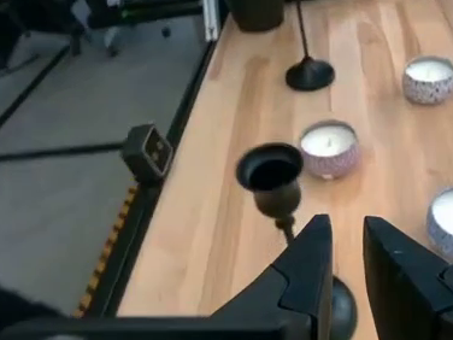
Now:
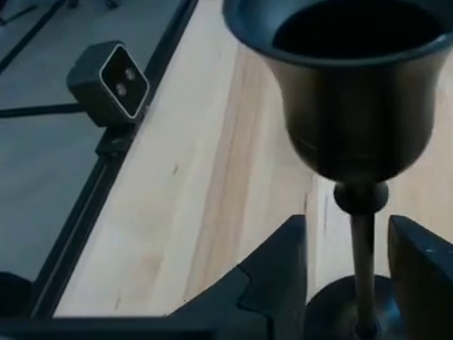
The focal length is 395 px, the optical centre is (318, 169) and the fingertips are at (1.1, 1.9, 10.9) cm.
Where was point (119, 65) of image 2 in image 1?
[153, 140]
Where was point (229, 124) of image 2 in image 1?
[228, 177]
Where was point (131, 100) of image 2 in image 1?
[161, 162]
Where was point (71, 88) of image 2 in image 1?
[124, 157]
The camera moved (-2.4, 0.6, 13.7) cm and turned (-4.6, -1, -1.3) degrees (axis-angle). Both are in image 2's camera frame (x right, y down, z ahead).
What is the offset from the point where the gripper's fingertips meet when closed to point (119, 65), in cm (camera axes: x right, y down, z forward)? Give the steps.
Same point in image 1: (153, 140)
Lens distortion: small
With the camera's turn undone = (153, 140) rotated by (4.6, 1, 1.3) degrees = (161, 104)
Disparity in x = 161 - 119 = 42 px
Pixels from centre = 161 - 318 = -157 px
Depth = (focal length * move right - pixels from centre * move ahead) / disparity = (395 * (-2.4) - (-157) * 13.7) / 42 = (-948 - (-2150.9)) / 42 = 1202.9 / 42 = 28.6 cm
Right of the camera: about -14.6 cm
Down from the camera: about -7.6 cm
Offset = (right, down, depth) - fingertips = (-14.6, -7.6, 28.6) - (1.1, 1.9, 10.9) = (-15.7, -9.5, 17.7) cm
Between the fingers? no
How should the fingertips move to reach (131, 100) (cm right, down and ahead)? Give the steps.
Same point in image 1: (161, 162)
Lens distortion: small
With the camera's turn undone = (161, 162) rotated by (4.6, 1, 1.3) degrees = (169, 127)
Disparity in x = 169 - 131 = 38 px
Pixels from centre = 169 - 318 = -149 px
Depth = (focal length * move right - pixels from centre * move ahead) / disparity = (395 * (-2.4) - (-149) * 13.7) / 38 = (-948 - (-2041.3)) / 38 = 1093.3 / 38 = 28.8 cm
Right of the camera = (x - centre x) * depth / focal length = (131 - 318) * 28.8 / 395 = -13.6 cm
Down from the camera = (y - centre y) * depth / focal length = (100 - 169) * 28.8 / 395 = -5.0 cm
Offset = (right, down, depth) - fingertips = (-13.6, -5.0, 28.8) - (1.1, 1.9, 10.9) = (-14.7, -6.9, 17.9) cm
Between the fingers? no
